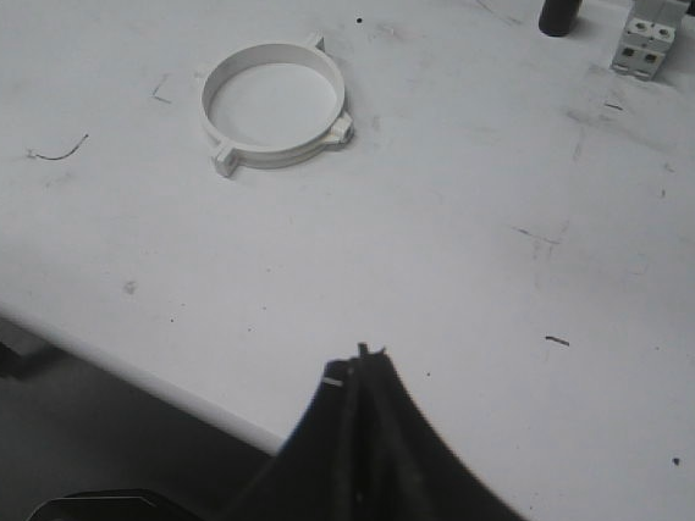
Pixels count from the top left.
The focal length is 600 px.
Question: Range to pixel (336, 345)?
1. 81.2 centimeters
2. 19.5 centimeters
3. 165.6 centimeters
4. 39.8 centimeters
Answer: 4

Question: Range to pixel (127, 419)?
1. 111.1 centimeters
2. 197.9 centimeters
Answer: 1

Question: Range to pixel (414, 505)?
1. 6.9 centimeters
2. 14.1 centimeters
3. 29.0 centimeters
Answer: 1

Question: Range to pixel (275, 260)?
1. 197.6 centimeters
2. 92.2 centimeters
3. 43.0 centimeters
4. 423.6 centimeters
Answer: 3

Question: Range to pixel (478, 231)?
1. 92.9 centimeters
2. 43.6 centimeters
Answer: 2

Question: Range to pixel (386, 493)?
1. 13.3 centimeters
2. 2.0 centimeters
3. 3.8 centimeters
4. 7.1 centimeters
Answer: 4

